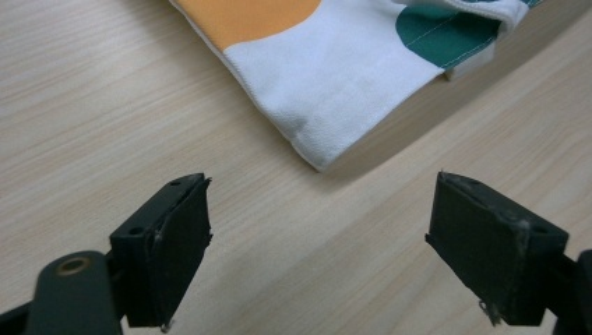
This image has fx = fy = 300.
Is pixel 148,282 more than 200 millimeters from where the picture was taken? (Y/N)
N
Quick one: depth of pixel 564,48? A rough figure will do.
22 centimeters
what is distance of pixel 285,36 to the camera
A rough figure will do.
19 centimeters
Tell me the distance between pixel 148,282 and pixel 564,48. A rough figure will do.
29 centimeters
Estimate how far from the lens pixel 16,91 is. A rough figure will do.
18 centimeters
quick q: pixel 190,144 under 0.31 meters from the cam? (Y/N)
Y
